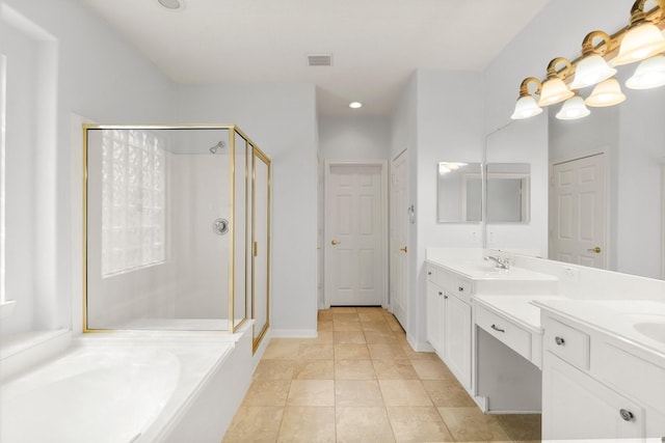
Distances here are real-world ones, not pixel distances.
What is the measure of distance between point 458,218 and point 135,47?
10.2ft

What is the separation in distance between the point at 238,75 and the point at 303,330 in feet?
8.62

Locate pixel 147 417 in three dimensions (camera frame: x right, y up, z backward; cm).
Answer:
(-84, -89, -145)

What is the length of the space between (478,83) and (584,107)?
4.59 feet

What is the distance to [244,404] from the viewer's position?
2148 mm

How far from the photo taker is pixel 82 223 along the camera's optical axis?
1.98 m

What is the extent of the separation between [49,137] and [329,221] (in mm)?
3168

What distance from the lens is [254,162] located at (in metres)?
2.70

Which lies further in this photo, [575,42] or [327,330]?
[327,330]

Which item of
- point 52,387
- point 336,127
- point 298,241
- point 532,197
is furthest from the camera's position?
point 336,127

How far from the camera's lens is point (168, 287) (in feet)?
7.43

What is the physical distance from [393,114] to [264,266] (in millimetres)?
2527

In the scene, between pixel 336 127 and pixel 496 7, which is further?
pixel 336 127

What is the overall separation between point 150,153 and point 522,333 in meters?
2.44

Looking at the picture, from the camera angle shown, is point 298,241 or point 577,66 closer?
point 577,66

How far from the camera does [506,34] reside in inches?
95.5

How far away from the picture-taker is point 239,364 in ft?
6.69

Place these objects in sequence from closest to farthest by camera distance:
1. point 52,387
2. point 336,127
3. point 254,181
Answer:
point 52,387
point 254,181
point 336,127

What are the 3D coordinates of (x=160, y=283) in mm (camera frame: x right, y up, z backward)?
(-1212, -439, -2258)

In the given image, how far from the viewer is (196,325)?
2.10 metres

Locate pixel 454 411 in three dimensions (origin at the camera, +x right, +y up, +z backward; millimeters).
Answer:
(777, -1210, -2039)

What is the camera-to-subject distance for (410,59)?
2777 millimetres

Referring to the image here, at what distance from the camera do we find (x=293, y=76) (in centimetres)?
311
